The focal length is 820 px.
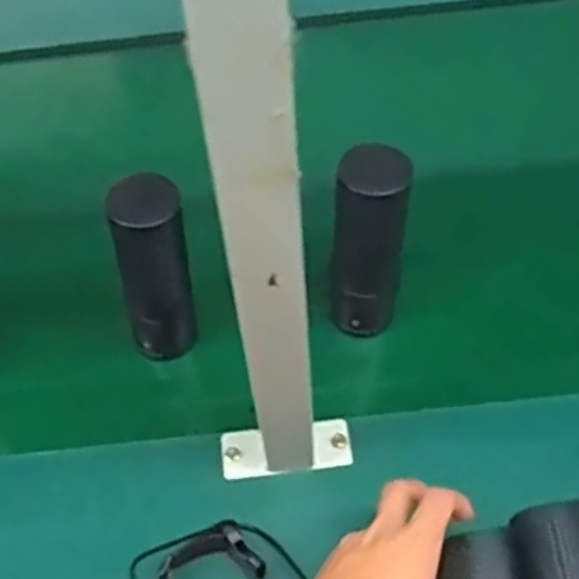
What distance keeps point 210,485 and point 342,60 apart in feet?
1.646

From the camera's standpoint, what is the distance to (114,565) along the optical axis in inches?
22.45

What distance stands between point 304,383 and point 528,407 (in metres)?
0.235

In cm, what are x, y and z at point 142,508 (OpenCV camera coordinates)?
(-10.9, 16.3, 59.5)

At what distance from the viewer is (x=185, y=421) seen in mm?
720

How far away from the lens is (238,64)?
0.327 m

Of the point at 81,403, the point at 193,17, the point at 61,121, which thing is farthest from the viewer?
the point at 61,121

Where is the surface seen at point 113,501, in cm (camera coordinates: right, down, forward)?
(-13.3, 16.0, 60.5)

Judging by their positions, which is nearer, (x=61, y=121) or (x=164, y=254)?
(x=164, y=254)

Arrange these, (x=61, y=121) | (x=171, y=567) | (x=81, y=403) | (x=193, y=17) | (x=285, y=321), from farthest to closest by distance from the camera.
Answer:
(x=61, y=121)
(x=81, y=403)
(x=171, y=567)
(x=285, y=321)
(x=193, y=17)

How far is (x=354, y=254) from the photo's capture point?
65.3 centimetres

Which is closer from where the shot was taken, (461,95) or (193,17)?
(193,17)

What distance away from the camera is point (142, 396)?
724 mm

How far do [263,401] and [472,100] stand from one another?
501mm

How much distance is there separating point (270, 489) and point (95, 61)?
719 mm

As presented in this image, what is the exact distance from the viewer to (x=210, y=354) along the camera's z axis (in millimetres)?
724

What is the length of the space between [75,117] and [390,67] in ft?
1.497

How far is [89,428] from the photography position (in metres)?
0.721

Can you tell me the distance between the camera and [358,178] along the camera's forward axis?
23.41 inches

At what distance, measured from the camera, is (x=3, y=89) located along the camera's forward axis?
1075mm

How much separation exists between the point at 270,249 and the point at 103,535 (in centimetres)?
29.5

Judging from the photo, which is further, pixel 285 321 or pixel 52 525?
pixel 52 525

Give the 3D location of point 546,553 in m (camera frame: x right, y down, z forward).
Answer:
(0.170, 0.175, 0.532)
